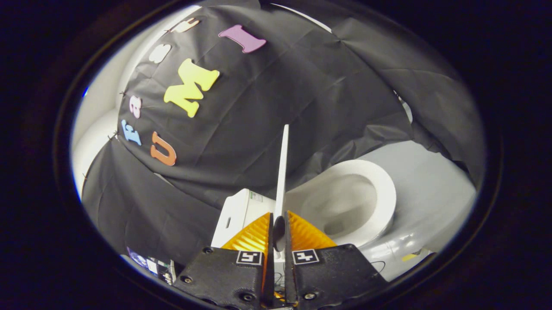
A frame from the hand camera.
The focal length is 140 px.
Of the open bowl seen at (340,206) and the spot at pixel (274,141), which is a longer way from the camera? The spot at pixel (274,141)
Which of the white cistern seen at (239,213) or the spot at pixel (318,119) is the shorter distance from the camera? The white cistern seen at (239,213)
From the white cistern seen at (239,213), how far is the open bowl seen at (340,206)? 432 millimeters
